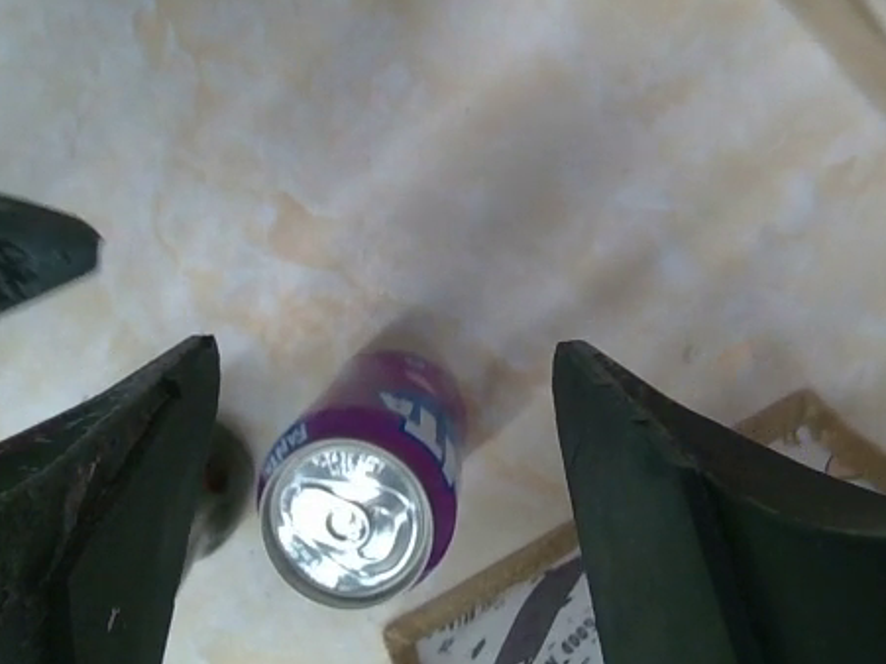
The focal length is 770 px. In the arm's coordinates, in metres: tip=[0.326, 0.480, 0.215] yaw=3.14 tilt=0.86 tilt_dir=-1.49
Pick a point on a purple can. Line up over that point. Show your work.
Purple can: at (358, 494)
Spot straight below the gripper: (432, 271)
Offset right in the picture ~ -0.017 m
Offset up in the picture ~ -0.060 m
Picture right, in the arm's axes = (cos(yaw), sin(yaw)) = (cos(3.14), sin(3.14)) = (-1.000, 0.002)
Picture up, in the arm's axes = (-sin(yaw), cos(yaw)) = (-0.002, -1.000)
Move = offset right * picture right + offset up * picture up = -0.017 * (-1.000, 0.002) + (-0.060) * (-0.002, -1.000) = (0.017, 0.060) m
Goal = tip + move = (0.326, 0.480) + (0.017, 0.060) = (0.343, 0.540) m
Distance to move = sqrt(0.017**2 + 0.060**2) = 0.062 m
Already lined up (within 0.02 m)? 0.062 >= 0.02, so no
